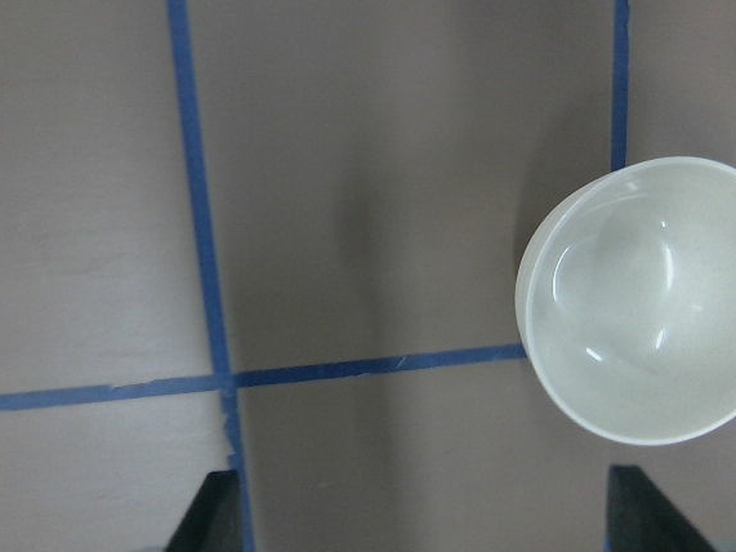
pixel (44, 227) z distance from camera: 32.0 centimeters
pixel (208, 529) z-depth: 11.9 centimeters
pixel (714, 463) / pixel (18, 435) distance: 43.9 centimeters
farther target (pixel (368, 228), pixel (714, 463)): pixel (714, 463)
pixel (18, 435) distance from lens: 34.0 centimeters
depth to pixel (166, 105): 31.5 centimeters
